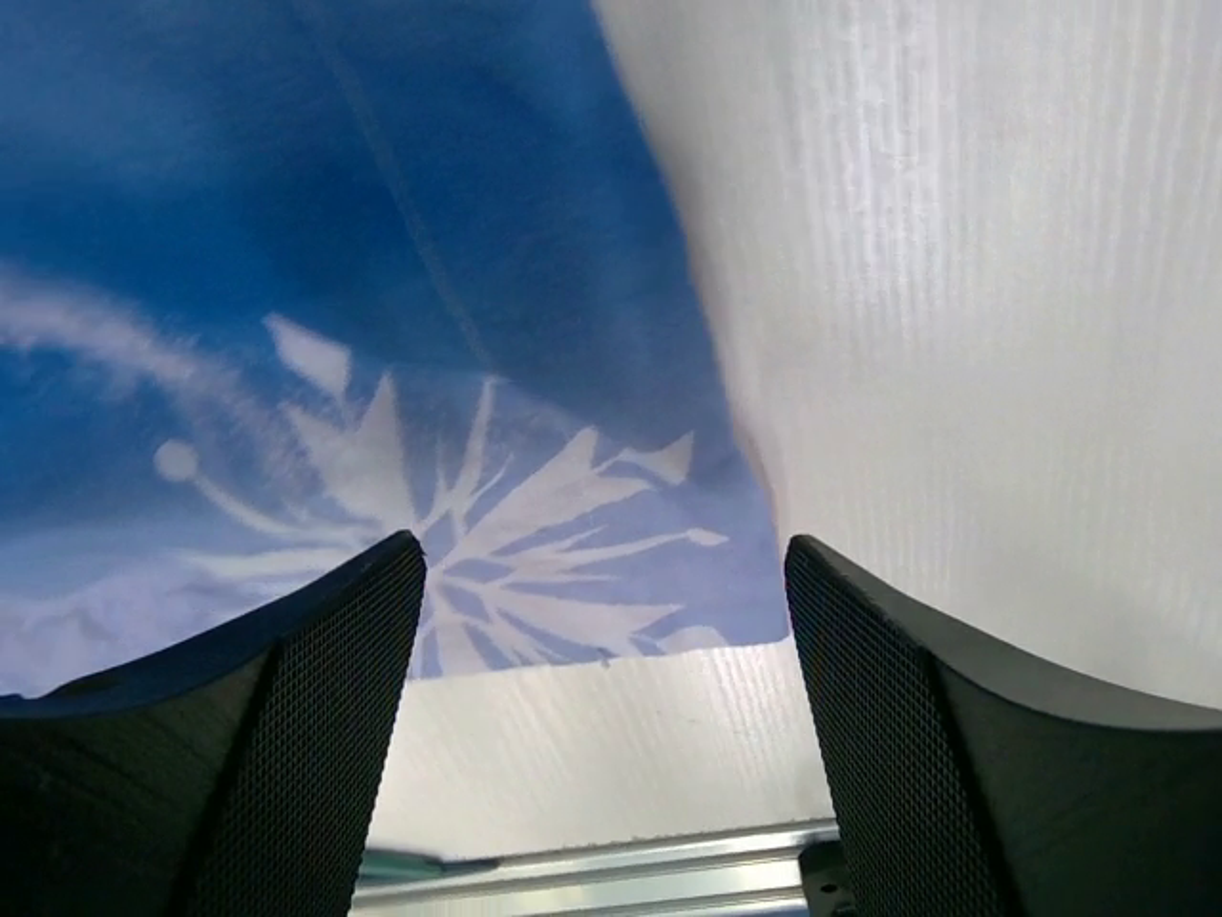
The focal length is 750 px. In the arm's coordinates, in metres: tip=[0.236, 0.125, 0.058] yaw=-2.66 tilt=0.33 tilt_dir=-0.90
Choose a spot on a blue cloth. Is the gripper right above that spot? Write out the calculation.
Blue cloth: at (346, 285)
Spot straight below the gripper: (613, 437)
Offset right in the image ≈ -0.059 m
Offset up in the image ≈ 0.038 m
Image right, in the arm's axes = (cos(yaw), sin(yaw)) = (cos(-2.66), sin(-2.66)) = (-0.886, -0.463)
Image up, in the arm's axes = (-sin(yaw), cos(yaw)) = (0.463, -0.886)
Move = offset right * image right + offset up * image up = -0.059 * (-0.886, -0.463) + 0.038 * (0.463, -0.886) = (0.070, -0.006) m
New position = tip + move = (0.236, 0.125) + (0.070, -0.006) = (0.306, 0.119) m
Length of the move = sqrt(0.070^2 + (-0.006)^2) = 0.070 m
Lined up (within 0.02 m)? 0.070 >= 0.02, so no
